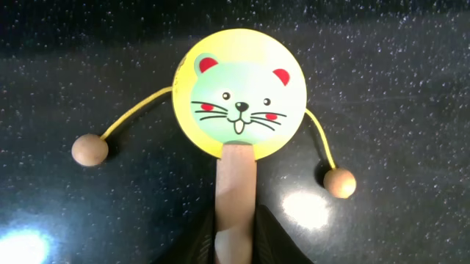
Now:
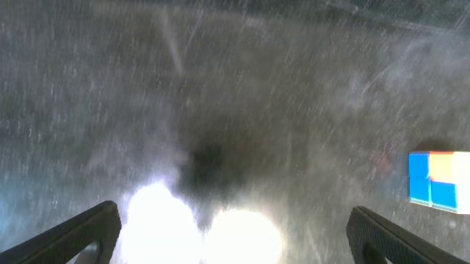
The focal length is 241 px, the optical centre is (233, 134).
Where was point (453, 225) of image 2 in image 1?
out of view
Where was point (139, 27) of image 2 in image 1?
out of view
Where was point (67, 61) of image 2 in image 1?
[422, 188]
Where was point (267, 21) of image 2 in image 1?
out of view
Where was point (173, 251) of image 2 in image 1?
out of view
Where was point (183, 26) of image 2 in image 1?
out of view
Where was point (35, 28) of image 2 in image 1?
[344, 132]
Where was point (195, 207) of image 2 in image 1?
out of view
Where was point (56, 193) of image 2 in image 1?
out of view
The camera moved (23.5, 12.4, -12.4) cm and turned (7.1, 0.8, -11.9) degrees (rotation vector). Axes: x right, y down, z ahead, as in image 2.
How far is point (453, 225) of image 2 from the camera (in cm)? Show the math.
In image 1: out of view, so can't triangulate
Depth by eye ≈ 25.2 cm
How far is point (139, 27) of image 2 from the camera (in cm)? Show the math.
In image 1: out of view, so can't triangulate
Depth by eye ≈ 24.0 cm
